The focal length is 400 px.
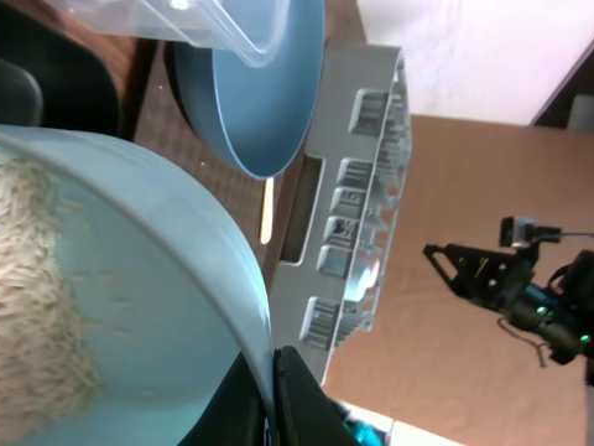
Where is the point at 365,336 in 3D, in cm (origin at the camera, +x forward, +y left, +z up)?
(112.4, -18.6, -31.2)

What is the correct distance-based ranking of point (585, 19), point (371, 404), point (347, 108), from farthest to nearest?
point (371, 404) → point (585, 19) → point (347, 108)

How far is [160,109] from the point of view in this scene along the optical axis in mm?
268

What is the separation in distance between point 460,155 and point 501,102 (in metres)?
0.168

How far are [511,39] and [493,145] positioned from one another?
1.324 ft

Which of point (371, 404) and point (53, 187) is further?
point (371, 404)

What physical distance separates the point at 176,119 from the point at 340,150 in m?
0.298

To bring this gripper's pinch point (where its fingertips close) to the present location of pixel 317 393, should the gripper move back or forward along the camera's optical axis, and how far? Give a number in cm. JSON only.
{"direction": "back", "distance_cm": 2.3}

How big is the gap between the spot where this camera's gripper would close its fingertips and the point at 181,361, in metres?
0.049

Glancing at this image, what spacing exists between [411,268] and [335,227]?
62.4cm

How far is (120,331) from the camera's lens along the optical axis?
13.0 cm

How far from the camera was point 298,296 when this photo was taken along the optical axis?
0.540 meters

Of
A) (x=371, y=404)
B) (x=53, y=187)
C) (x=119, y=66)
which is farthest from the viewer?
(x=371, y=404)

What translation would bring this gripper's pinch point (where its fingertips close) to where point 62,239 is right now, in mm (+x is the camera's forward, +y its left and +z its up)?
(26, 66, 29)

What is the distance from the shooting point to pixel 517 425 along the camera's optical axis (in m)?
0.992

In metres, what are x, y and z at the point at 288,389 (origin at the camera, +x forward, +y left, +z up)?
(0.071, 0.002, -0.030)

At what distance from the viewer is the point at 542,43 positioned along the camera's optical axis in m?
0.701

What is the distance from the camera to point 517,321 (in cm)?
52.0

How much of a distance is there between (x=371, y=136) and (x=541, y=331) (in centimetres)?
32.1

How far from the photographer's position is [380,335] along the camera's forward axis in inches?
43.77

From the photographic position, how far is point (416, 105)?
106.6 cm

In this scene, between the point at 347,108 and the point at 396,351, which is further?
the point at 396,351

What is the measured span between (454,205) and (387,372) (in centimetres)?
47.7

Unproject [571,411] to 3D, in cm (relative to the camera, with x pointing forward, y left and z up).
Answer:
(96.2, -62.4, -43.2)

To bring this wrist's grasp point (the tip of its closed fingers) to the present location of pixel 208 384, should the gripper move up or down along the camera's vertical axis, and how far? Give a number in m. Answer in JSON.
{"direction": "down", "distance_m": 0.020}

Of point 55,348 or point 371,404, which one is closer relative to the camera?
point 55,348

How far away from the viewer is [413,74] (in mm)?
888
